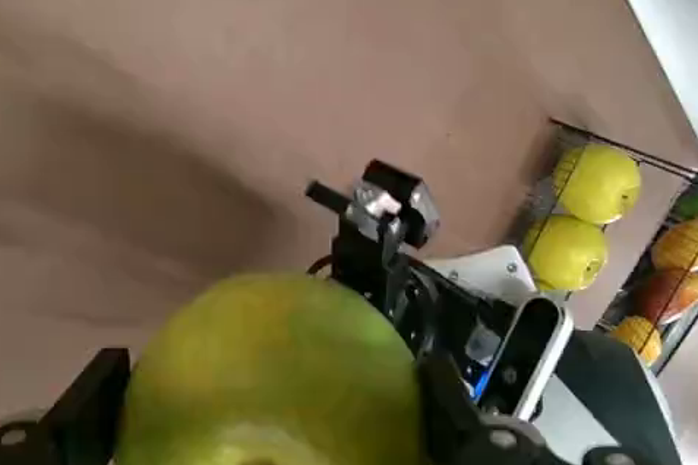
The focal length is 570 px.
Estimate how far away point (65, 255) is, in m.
0.469
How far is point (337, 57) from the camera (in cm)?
54.6
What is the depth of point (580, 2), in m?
0.726
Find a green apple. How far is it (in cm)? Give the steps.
Pixel: (271, 402)
Edge pixels: (126, 399), (419, 399)
Size in pixels = 419 - 126 = 293 px
Actual size ~ 6.7 cm
Depth = focal length * actual size / size in pixels = 570 * 6.7 / 293 = 13.0 cm
